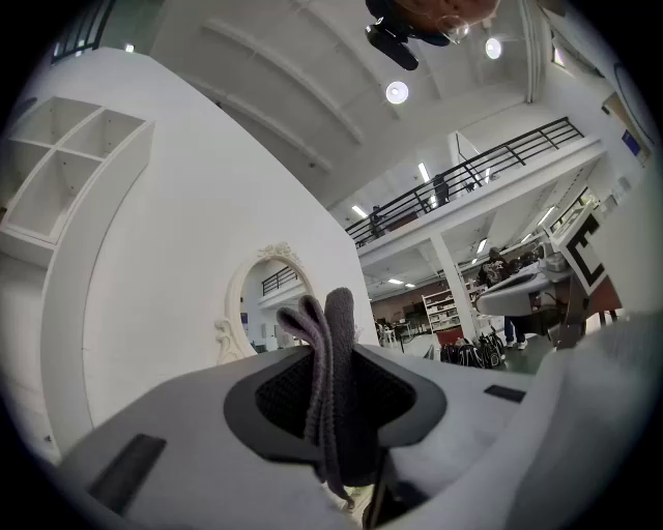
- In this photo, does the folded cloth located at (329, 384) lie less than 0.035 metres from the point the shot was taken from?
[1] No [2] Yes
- [1] No
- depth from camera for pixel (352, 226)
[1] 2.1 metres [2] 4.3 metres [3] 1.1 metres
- [2] 4.3 metres
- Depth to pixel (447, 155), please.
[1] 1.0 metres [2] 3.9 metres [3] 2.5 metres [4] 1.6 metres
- [2] 3.9 metres
